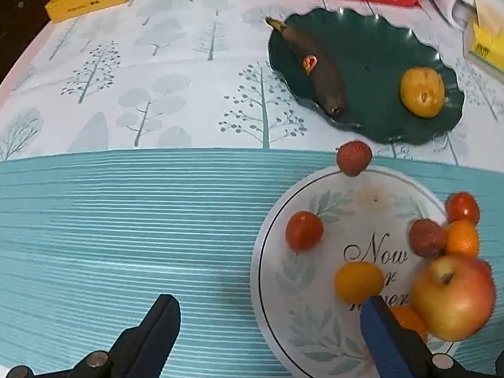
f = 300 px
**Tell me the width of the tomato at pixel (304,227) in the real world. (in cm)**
3.0 centimetres

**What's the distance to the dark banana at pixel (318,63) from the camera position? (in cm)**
The depth is 27.1 centimetres.

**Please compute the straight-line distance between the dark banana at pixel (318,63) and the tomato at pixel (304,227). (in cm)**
That's roughly 17.6 centimetres.

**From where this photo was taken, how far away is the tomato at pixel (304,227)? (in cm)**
That's 21.9 centimetres.

